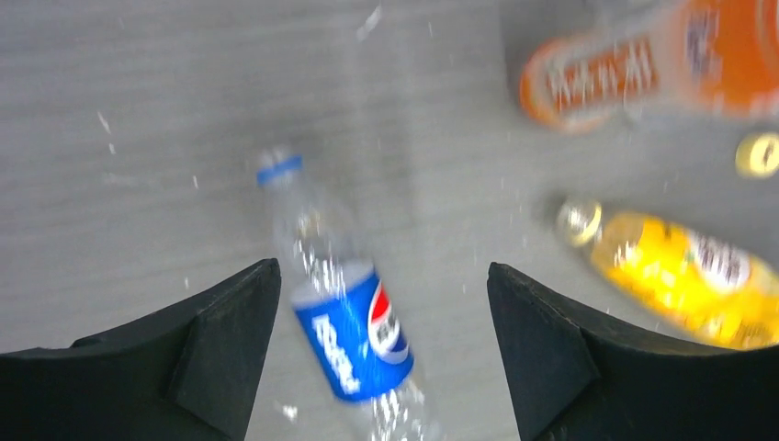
Scanning the image from right to left, would you reach the yellow bottle located at [702, 282] before or after the gripper?
Answer:
Before
Is a right pan the correct fix for the yellow bottle located at [702, 282] being off-centre?
Answer:
Yes
If a vertical line is drawn on the image halfway between the yellow cap located at [758, 147] and the pepsi bottle located at [331, 284], is the yellow cap located at [758, 147] to its left or right?
Answer:
Right
From the camera's view, is it false that the yellow cap located at [758, 147] is to the left of the gripper?
Answer:
Yes
Turn the image upside down: which of the yellow cap located at [758, 147] or the yellow bottle located at [702, 282] would now appear lower?
Answer:
The yellow cap
